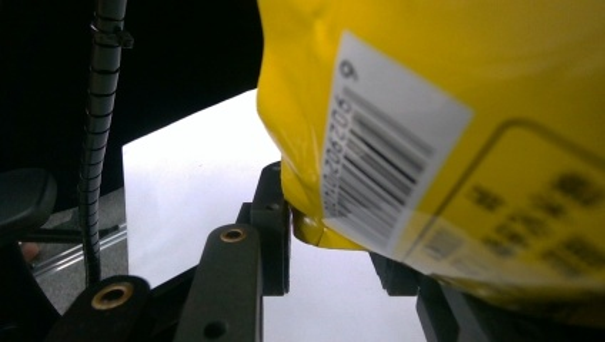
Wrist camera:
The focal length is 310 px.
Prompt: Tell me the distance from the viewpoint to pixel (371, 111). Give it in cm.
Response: 5 centimeters

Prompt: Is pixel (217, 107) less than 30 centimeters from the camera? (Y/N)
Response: N

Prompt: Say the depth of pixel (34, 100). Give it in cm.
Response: 77 centimeters

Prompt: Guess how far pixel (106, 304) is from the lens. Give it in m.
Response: 0.06 meters

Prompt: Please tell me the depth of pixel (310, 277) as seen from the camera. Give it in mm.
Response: 222 millimeters

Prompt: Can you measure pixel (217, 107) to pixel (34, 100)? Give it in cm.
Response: 66 centimeters

